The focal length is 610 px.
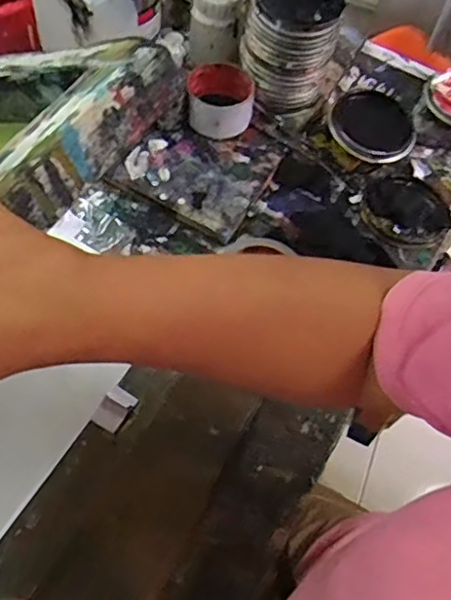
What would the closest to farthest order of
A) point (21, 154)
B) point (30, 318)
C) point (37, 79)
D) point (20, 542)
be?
point (30, 318), point (21, 154), point (37, 79), point (20, 542)

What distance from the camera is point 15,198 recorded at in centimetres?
29.9

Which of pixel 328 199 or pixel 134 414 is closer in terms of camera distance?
pixel 134 414

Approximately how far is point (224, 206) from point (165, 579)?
1.256ft

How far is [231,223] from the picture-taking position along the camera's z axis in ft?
2.222

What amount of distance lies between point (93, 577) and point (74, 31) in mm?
505

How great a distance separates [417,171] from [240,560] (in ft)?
1.645

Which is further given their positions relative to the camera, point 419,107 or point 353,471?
point 353,471

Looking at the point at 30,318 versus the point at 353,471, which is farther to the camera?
the point at 353,471

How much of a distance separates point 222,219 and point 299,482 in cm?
29.1

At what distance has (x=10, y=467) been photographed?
0.544 metres

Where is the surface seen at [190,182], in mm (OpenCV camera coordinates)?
(-40, -134, 689)

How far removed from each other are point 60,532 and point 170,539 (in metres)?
0.096

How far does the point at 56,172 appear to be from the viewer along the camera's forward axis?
1.033 ft

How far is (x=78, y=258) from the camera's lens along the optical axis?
0.285 m

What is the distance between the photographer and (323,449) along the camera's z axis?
576 mm

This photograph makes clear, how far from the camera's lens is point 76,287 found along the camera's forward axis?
277 millimetres

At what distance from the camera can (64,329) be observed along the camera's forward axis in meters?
0.274

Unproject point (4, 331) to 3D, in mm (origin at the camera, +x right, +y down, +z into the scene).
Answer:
(-94, 13, 258)

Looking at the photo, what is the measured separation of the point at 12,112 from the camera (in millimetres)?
438

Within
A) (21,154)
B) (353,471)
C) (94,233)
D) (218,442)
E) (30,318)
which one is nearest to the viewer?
(30,318)

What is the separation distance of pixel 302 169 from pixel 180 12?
30.1cm

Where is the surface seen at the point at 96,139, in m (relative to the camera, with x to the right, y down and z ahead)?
(-0.071, -0.088, 0.330)
